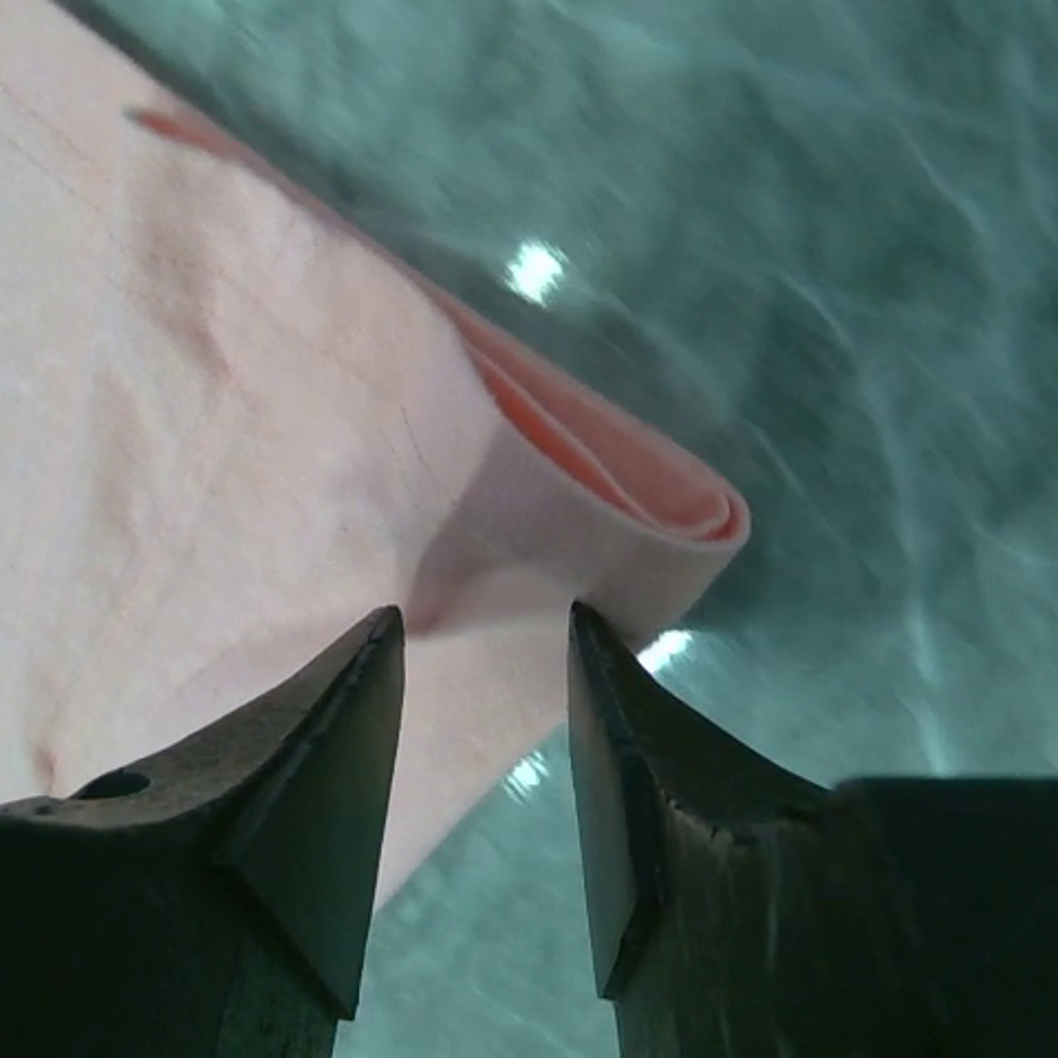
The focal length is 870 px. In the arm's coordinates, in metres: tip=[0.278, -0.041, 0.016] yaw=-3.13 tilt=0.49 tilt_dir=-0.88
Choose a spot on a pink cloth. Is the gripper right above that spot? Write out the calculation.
Pink cloth: at (135, 428)
Where the gripper would land: (493, 616)
Error right in the picture ≈ -0.072 m
Error up in the picture ≈ 0.027 m
Picture right, in the arm's axes = (cos(yaw), sin(yaw)) = (cos(-3.13), sin(-3.13)) = (-1.000, -0.012)
Picture up, in the arm's axes = (-sin(yaw), cos(yaw)) = (0.012, -1.000)
Move = error right * picture right + error up * picture up = -0.072 * (-1.000, -0.012) + 0.027 * (0.012, -1.000) = (0.072, -0.026) m
Goal = tip + move = (0.278, -0.041) + (0.072, -0.026) = (0.350, -0.067) m
Distance to move = sqrt(0.072^2 + (-0.026)^2) = 0.077 m
Lined up (within 0.02 m)? 0.077 >= 0.02, so no
